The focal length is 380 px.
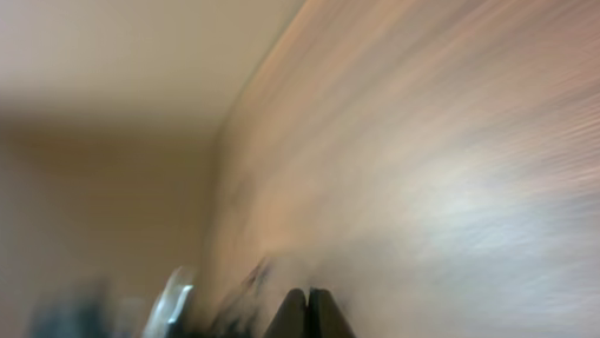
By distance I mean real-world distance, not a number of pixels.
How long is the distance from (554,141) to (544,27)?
0.258 ft

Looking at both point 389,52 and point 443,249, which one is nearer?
point 443,249

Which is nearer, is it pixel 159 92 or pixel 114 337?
pixel 114 337

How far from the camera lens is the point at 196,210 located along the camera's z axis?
98.1cm

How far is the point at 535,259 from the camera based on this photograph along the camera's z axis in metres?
0.230

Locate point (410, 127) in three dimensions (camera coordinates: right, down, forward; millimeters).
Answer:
(105, -39, 358)

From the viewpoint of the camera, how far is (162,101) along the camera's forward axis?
0.994 m

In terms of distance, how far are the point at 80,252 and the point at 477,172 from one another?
2.938 ft

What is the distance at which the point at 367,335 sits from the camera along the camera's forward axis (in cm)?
37.4

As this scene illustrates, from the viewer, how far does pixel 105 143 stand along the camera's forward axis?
3.084 ft

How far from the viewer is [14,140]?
0.880 m

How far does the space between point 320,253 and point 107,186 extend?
65.5cm

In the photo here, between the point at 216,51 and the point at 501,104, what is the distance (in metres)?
0.647

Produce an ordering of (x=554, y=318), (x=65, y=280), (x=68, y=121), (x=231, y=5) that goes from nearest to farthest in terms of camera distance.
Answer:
(x=554, y=318) < (x=231, y=5) < (x=65, y=280) < (x=68, y=121)

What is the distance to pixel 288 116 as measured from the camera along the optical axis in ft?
2.209

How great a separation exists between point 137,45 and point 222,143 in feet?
1.093

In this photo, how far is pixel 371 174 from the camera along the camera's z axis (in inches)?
16.05

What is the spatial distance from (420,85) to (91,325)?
1.245ft

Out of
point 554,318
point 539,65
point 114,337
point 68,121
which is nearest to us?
point 554,318

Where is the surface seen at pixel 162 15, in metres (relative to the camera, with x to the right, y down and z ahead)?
(-0.252, -0.280, 0.701)

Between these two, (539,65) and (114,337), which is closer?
(539,65)

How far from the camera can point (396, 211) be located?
361mm

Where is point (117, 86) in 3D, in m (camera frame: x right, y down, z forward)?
(-0.443, -0.201, 0.936)
